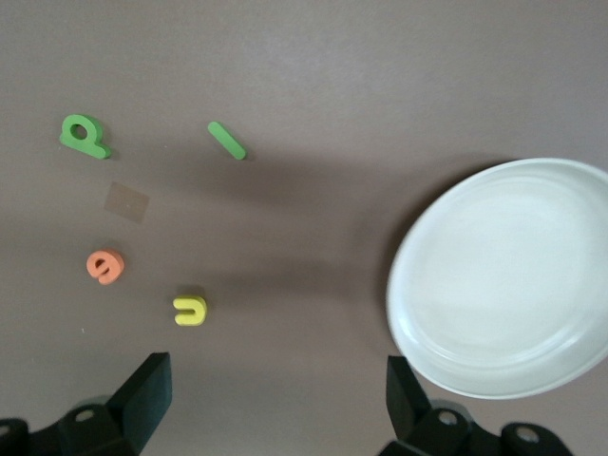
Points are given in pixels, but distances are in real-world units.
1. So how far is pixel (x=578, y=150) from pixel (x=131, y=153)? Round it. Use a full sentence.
The estimated distance from pixel (x=131, y=153) to pixel (x=578, y=150) is 33 cm.
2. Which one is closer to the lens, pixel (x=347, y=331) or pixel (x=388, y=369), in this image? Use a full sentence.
Of pixel (x=347, y=331) and pixel (x=388, y=369), nearest the camera position is pixel (x=388, y=369).
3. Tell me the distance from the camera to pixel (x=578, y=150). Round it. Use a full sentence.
Pixel (x=578, y=150) appears at a camera distance of 27 cm.
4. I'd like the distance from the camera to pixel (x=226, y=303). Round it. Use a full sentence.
From where the picture was taken, pixel (x=226, y=303) is about 30 cm away.
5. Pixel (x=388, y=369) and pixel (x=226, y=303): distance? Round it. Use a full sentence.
The 3D distance between pixel (x=388, y=369) and pixel (x=226, y=303) comes to 19 cm.
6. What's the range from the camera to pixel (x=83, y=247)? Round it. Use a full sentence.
In this image, the depth of pixel (x=83, y=247) is roughly 29 cm.
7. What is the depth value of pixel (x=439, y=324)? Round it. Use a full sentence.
Pixel (x=439, y=324) is at a depth of 30 cm.
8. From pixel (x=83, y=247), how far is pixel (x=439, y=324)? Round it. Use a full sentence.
Between pixel (x=83, y=247) and pixel (x=439, y=324), the distance is 29 cm.
